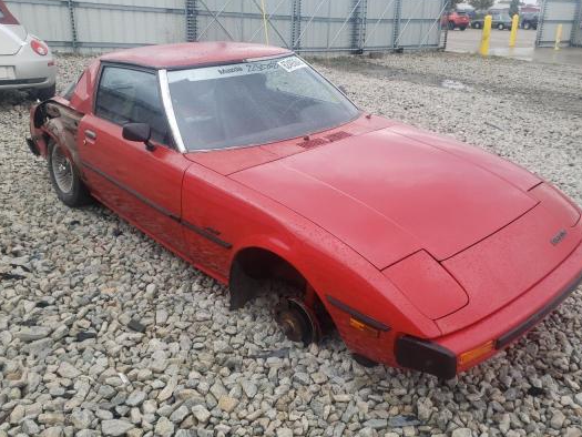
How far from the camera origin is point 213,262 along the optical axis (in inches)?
115

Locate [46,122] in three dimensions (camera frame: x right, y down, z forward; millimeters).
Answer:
(-2168, -852, 4612)

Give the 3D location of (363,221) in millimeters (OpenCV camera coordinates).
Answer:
(330, 12, 2322)

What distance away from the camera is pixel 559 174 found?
5.38 m

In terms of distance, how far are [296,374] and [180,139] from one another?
1499 mm

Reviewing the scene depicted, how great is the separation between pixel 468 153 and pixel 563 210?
0.66 metres

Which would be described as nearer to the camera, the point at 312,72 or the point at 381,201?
the point at 381,201

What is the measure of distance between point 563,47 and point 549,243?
22778mm

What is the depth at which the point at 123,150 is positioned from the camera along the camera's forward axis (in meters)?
3.41

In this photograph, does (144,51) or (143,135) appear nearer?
(143,135)

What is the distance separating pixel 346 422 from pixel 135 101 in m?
2.42

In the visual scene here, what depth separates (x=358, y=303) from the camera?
210cm

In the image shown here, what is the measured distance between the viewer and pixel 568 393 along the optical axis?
7.85 ft

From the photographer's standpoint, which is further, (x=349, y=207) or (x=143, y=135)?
(x=143, y=135)

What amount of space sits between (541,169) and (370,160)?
11.6 feet

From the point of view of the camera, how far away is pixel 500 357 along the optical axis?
103 inches

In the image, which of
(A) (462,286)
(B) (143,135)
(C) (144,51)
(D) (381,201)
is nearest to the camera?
(A) (462,286)

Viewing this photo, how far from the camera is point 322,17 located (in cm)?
1590

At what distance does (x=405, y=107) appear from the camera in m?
8.57

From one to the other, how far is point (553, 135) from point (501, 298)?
5.80 m

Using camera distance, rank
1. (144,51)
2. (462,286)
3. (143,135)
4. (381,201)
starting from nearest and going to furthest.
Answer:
(462,286) < (381,201) < (143,135) < (144,51)

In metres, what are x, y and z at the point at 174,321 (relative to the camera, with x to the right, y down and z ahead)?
(-0.68, 0.60, 3.02)

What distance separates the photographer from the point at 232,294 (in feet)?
9.15
